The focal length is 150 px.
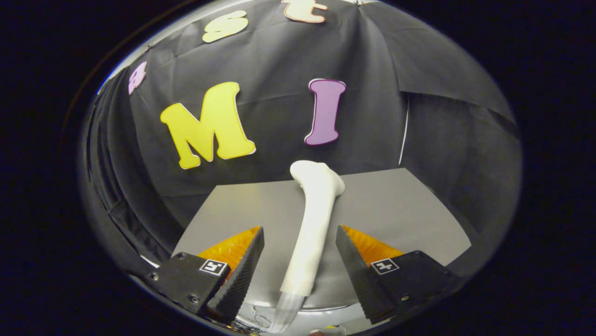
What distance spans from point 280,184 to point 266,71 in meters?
0.430

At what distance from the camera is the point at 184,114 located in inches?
15.02

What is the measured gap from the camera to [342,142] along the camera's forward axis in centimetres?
60.8

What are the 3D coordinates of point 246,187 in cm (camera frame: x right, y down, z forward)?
(-13.7, 4.9, 35.1)

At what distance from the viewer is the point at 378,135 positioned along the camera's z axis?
1.844ft

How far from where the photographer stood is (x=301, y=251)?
14.0 centimetres

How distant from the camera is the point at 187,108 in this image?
0.378 m

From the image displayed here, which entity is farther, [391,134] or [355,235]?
[391,134]

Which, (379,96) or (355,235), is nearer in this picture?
(355,235)

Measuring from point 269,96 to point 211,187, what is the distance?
489mm

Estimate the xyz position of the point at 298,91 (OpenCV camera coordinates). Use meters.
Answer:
(-0.014, -0.316, 0.455)

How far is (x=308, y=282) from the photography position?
0.109m

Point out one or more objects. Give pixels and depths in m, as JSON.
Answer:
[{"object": "flat grey desk", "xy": [400, 210], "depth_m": 0.218}]

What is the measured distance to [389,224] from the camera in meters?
0.196

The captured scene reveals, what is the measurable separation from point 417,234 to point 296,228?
0.200 metres

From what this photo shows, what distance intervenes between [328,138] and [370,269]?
1.872 ft

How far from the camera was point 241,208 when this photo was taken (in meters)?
0.277
